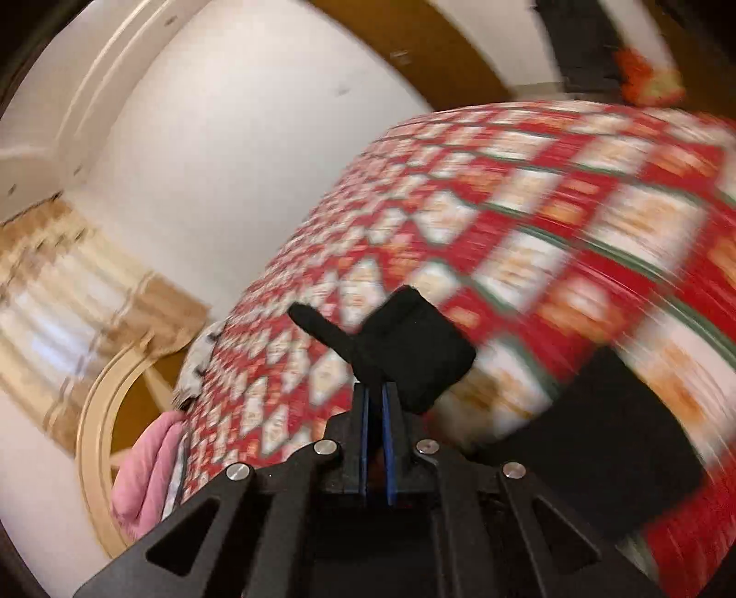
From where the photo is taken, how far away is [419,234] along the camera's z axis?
480 mm

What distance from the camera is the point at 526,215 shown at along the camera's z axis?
297 millimetres

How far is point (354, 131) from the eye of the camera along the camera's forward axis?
73.93 inches

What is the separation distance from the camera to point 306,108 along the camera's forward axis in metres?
1.713

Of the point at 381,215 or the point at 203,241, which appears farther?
the point at 203,241

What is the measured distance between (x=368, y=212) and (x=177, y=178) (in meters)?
2.008

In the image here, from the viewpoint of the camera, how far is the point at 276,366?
2.079 ft

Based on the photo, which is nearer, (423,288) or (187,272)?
(423,288)

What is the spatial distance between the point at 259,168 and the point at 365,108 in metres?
0.969

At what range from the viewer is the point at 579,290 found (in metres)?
0.191

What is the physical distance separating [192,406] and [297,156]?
1860mm

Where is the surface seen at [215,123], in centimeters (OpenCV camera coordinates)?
(-121.7, -151.3, 158.6)

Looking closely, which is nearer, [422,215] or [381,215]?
[422,215]

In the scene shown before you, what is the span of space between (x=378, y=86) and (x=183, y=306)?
2.284 metres

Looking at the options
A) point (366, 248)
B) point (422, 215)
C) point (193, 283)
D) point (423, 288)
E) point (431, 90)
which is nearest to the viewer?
point (423, 288)

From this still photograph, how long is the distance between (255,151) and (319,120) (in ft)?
1.780

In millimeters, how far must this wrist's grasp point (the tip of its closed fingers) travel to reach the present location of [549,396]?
137

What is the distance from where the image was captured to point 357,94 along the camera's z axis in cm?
173.2

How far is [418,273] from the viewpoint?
41.9 centimetres

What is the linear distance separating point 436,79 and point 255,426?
2.611m

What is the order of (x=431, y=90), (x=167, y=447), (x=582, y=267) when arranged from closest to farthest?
(x=582, y=267) → (x=167, y=447) → (x=431, y=90)

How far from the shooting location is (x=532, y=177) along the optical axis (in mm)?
322

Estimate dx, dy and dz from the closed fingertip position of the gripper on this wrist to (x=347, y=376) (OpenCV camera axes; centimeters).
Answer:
(-3.5, 5.2, 28.0)

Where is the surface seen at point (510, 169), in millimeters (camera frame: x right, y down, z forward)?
(227, -238, 373)

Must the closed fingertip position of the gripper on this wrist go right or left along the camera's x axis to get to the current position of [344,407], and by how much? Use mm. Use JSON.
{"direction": "left", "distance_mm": 38}

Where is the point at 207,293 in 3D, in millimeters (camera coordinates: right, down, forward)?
(-1423, -200, 2170)

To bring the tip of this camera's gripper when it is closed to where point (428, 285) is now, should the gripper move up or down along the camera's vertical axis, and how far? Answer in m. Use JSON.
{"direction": "up", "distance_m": 0.079}
